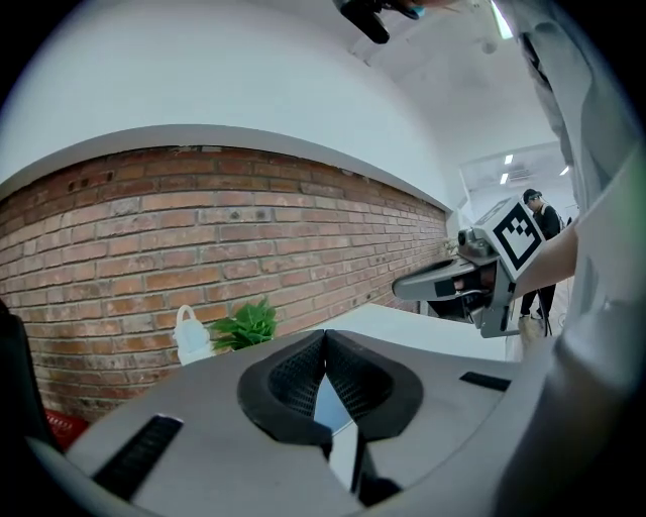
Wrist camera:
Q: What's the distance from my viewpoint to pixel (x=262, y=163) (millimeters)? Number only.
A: 502
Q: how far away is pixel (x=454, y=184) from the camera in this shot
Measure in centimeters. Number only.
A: 183.3
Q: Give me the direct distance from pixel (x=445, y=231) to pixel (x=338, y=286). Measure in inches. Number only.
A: 89.4
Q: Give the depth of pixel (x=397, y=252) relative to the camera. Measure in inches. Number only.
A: 39.6
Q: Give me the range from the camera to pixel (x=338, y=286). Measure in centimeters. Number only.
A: 68.4
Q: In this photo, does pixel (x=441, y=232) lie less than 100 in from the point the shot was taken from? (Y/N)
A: Y.
